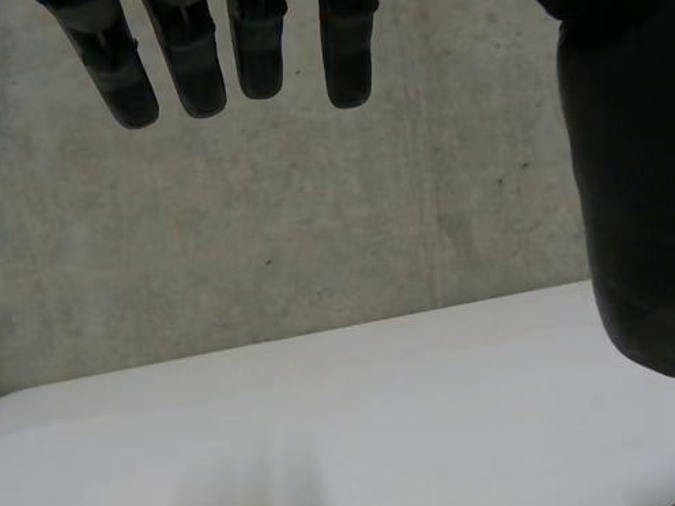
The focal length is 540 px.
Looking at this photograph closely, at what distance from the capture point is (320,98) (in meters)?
0.643

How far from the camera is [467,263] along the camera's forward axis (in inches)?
27.33

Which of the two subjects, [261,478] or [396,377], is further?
[396,377]

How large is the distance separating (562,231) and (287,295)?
374 millimetres

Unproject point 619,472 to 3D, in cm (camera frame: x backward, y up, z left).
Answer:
(-31.1, -13.3, -17.1)

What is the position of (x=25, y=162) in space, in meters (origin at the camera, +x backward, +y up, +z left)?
(-0.619, 0.102, 0.353)

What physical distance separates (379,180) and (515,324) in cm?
23.8

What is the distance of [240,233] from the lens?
656 millimetres

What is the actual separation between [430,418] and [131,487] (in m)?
0.226

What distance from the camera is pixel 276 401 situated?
1.613ft

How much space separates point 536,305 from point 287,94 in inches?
15.39

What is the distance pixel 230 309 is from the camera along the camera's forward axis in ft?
2.192

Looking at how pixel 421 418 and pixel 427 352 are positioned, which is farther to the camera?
pixel 427 352

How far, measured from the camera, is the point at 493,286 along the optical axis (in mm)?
702

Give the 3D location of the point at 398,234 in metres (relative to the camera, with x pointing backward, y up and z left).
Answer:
(-0.678, 0.023, -0.077)

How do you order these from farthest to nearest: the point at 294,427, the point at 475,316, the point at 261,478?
the point at 475,316 → the point at 294,427 → the point at 261,478

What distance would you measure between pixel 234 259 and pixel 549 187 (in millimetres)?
415

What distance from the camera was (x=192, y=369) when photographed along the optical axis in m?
0.622

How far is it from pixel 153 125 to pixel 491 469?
0.514 m

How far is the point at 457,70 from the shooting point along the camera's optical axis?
0.656m

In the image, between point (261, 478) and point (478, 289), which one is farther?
point (478, 289)

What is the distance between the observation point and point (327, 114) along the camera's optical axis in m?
0.646

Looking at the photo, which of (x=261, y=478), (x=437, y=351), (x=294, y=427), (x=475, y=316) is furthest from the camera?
(x=475, y=316)
